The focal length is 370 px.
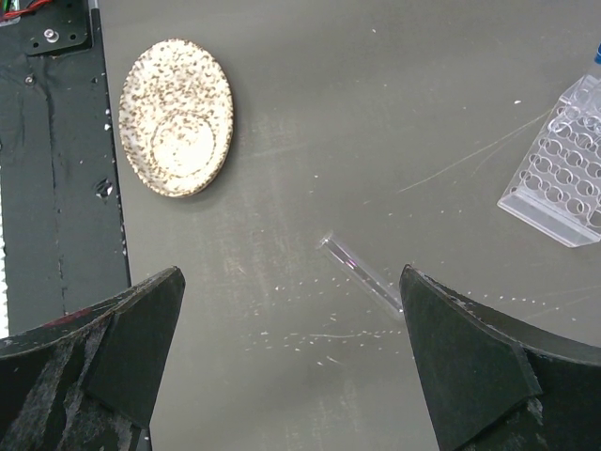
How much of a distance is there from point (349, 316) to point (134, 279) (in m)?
0.202

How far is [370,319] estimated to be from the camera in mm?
327

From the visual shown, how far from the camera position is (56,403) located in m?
0.071

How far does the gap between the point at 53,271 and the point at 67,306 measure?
3.7 cm

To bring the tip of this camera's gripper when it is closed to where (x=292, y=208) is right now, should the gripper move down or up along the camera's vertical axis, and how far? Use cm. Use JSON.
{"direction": "up", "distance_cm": 4.0}

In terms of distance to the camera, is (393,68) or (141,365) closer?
(141,365)

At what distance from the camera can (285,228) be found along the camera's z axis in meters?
0.346

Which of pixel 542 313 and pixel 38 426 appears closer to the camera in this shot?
pixel 38 426

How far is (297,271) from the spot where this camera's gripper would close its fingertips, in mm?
190

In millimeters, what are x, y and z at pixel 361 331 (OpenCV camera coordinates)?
(54, 91, 325)

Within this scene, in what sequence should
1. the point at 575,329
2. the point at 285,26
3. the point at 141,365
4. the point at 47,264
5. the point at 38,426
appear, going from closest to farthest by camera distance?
the point at 38,426
the point at 141,365
the point at 575,329
the point at 47,264
the point at 285,26

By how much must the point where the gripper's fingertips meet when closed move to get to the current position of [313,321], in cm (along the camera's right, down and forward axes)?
(1.5, 6.3, 18.0)

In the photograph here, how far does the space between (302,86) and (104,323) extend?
0.332 metres

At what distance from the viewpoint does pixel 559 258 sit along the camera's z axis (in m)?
0.328

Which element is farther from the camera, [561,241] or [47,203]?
[47,203]

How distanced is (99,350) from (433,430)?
1.006ft

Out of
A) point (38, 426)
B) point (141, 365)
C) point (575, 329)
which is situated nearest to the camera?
point (38, 426)

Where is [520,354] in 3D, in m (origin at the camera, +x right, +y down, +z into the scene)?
(0.043, 0.025, 0.071)

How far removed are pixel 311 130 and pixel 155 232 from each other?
7.11 inches

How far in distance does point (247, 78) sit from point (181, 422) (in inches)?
13.06

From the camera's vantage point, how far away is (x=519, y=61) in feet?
1.203

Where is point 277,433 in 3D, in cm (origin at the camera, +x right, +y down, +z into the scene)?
(-2.0, 17.5, 31.2)

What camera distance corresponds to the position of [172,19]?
0.394 m

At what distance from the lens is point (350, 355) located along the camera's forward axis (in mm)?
322

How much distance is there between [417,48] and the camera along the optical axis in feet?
1.229

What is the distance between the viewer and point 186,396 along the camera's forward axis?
0.321 meters

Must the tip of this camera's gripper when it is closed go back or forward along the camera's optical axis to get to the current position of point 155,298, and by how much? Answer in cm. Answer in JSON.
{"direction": "back", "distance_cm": 2.8}
